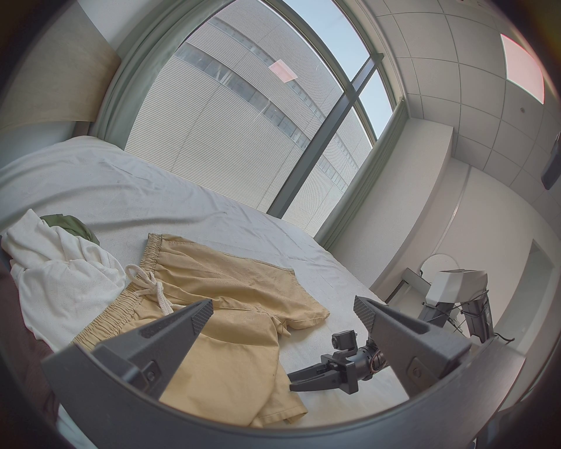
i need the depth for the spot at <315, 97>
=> 117.7 cm
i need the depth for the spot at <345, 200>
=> 178.2 cm
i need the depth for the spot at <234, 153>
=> 108.8 cm
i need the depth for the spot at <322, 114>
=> 131.3 cm
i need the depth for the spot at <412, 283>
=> 165.2 cm
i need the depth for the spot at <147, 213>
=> 33.4 cm
